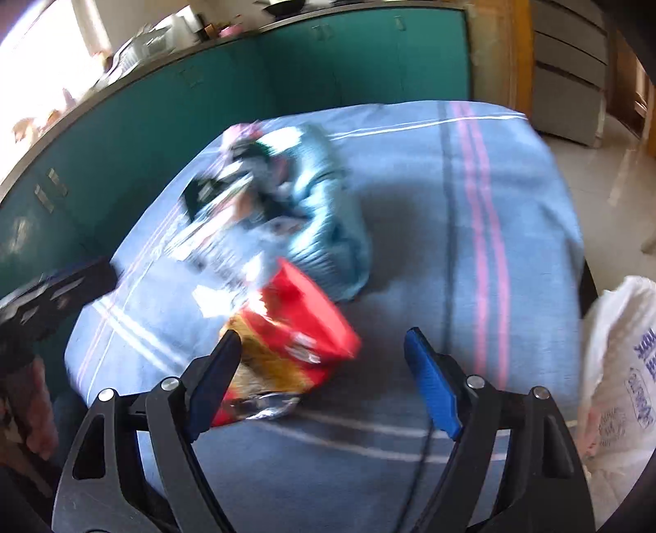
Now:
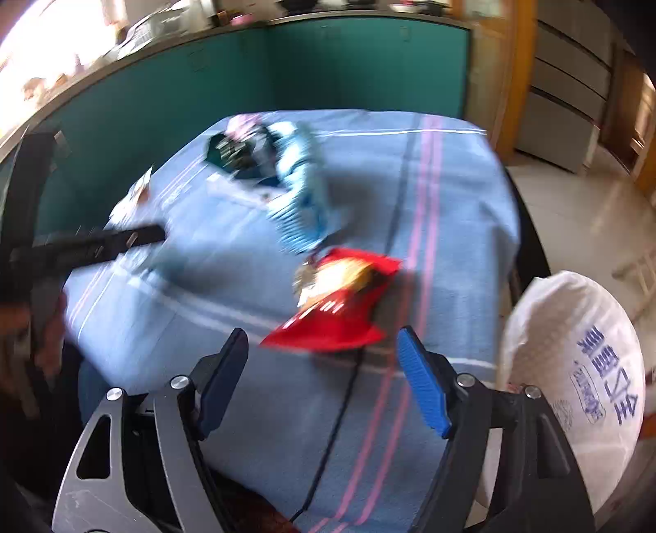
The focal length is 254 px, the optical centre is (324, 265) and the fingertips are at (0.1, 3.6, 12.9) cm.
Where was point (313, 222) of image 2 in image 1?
[349, 263]
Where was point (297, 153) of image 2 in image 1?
[312, 166]
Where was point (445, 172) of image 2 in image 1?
[495, 170]
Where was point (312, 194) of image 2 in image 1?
[341, 224]
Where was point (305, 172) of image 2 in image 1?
[327, 193]
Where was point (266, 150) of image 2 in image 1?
[270, 166]
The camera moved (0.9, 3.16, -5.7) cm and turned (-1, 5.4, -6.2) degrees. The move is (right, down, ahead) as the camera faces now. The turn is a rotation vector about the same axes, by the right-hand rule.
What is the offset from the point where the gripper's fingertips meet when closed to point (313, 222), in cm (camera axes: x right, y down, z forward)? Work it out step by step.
Same point in image 1: (349, 263)
Lens distortion: small
Without the rotation = (349, 263) rotated by (1, -5.4, 6.2) degrees = (325, 260)
Parallax in y = 260 - 222 = 38 px
Pixels from centre = 260 - 265 = -5 px
Depth = (focal length × move down - pixels from centre × move ahead) / parallax = (254 × 3.16 - (-5) × (-5.7)) / 38 = (802.64 - 28.5) / 38 = 774.14 / 38 = 20.4 cm
Right of the camera = (x - centre x) × depth / focal length = (313 - 324) × 20.4 / 254 = -0.9 cm
Down from the camera = (y - centre y) × depth / focal length = (222 - 265) × 20.4 / 254 = -3.5 cm
From the fingertips = (right, down, depth) - fingertips = (-0.9, -3.5, 20.4) - (0.1, 3.6, 12.9) = (-1.0, -7.1, 7.5) cm
Between the fingers? no
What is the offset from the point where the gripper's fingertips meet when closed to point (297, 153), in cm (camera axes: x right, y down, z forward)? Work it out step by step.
Same point in image 1: (312, 166)
Lens distortion: small
Without the rotation = (312, 166) rotated by (1, -5.4, 6.2) degrees = (299, 158)
Parallax in y = 158 - 153 = 5 px, too small to triangulate
Estimated depth ≈ 20.7 cm
Right of the camera ≈ -2.3 cm
Down from the camera ≈ -9.9 cm
From the fingertips = (right, down, depth) - fingertips = (-2.3, -9.9, 20.7) - (0.1, 3.6, 12.9) = (-2.4, -13.5, 7.8) cm
Between the fingers? no
